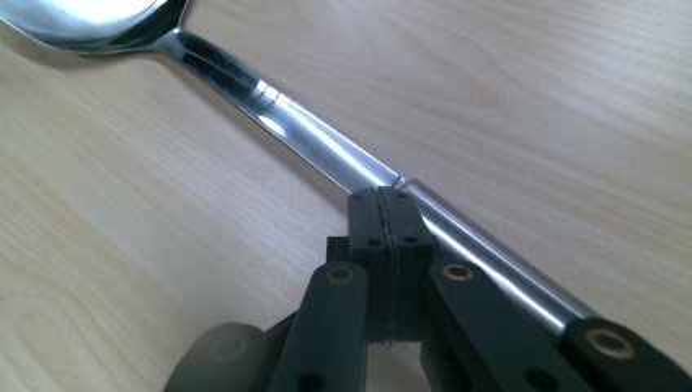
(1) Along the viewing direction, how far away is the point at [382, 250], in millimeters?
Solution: 72 mm.
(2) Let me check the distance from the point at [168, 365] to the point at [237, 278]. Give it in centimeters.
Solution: 3.3 cm.
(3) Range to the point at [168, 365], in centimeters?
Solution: 11.0 cm.
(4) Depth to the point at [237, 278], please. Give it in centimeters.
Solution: 12.1 cm.
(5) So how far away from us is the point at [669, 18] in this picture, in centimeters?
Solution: 15.7 cm.
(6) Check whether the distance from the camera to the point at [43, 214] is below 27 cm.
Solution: Yes.
